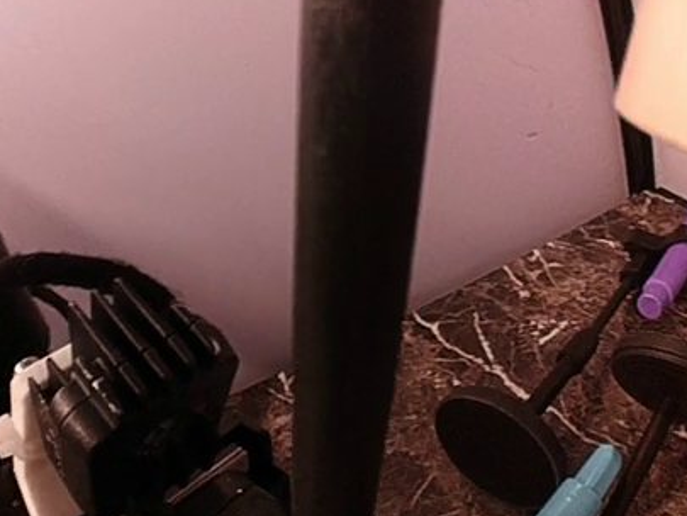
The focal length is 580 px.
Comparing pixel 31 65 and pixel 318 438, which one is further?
pixel 31 65

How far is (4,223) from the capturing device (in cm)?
51.8

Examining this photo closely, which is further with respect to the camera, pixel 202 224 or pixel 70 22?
pixel 202 224

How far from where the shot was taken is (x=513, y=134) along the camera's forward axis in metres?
0.648

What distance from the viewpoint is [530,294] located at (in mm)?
598

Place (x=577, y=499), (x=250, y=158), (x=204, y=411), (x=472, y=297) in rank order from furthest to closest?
(x=472, y=297) > (x=250, y=158) > (x=577, y=499) > (x=204, y=411)

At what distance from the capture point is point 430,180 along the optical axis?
25.20 inches

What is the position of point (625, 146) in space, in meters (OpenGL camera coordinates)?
(0.375, 0.146, -0.704)

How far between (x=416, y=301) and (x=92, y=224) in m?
0.381

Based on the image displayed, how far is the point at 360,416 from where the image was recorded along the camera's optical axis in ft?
0.196

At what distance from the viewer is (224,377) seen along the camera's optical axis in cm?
10.6

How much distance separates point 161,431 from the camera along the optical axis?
0.323ft

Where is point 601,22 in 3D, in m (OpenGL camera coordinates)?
(0.315, 0.283, -0.620)

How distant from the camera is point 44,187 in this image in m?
0.518

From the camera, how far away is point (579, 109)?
2.166 ft

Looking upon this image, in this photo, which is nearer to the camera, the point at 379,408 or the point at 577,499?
the point at 379,408

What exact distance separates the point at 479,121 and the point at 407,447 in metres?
0.359

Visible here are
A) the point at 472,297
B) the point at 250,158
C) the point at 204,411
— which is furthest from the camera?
the point at 472,297

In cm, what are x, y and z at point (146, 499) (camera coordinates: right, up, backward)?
(-4.3, -5.4, -11.7)

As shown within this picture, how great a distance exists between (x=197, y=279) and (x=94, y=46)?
0.263 m

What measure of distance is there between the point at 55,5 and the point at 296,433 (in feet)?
1.732

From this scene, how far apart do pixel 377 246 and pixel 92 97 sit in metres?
0.529

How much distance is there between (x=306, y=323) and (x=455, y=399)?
34.9cm
